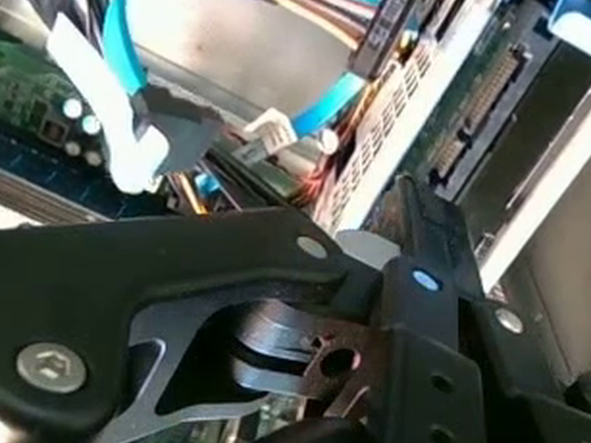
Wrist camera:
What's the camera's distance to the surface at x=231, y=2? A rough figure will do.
The camera is 33 centimeters from the surface at x=231, y=2.

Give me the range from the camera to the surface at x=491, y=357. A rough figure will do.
About 11 centimeters from the camera.

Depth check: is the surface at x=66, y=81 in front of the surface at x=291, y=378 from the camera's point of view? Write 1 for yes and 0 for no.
0

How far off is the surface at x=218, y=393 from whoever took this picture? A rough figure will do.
11 centimeters from the camera.

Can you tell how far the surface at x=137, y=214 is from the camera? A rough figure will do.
Estimated at 34 centimeters.

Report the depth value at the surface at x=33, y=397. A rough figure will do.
Looks like 7 centimeters.

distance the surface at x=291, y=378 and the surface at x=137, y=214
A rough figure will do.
Somewhere around 24 centimeters.

